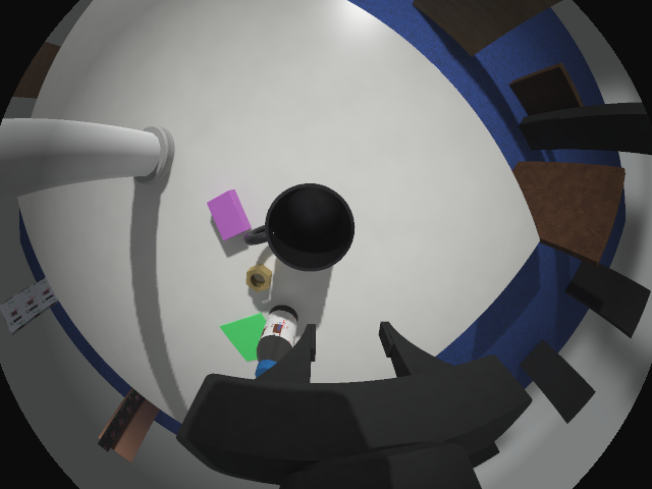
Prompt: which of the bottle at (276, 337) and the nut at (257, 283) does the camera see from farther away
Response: The nut

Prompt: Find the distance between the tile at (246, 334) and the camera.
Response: 32 cm

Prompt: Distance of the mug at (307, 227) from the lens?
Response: 27 cm

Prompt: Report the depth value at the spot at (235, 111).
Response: 23 cm

